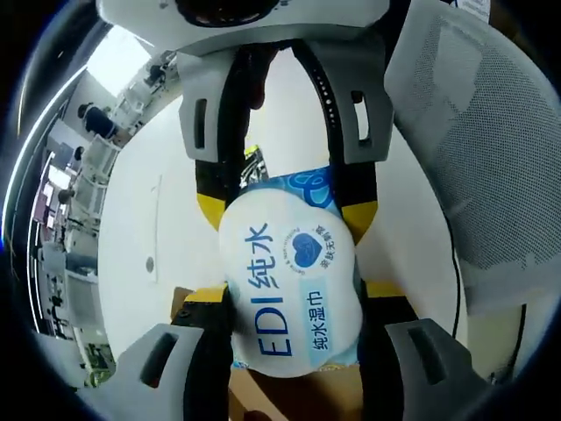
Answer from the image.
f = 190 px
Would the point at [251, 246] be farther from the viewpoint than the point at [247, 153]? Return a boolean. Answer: false
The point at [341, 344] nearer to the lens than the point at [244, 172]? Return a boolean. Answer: true
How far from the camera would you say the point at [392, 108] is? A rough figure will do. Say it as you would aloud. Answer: sixty-three millimetres
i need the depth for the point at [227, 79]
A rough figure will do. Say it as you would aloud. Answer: sixty-four millimetres
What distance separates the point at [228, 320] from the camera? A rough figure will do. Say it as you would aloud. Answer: seventy-seven millimetres
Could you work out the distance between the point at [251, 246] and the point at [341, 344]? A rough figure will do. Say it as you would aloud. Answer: seventy millimetres
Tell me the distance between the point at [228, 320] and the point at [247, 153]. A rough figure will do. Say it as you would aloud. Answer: three hundred sixteen millimetres
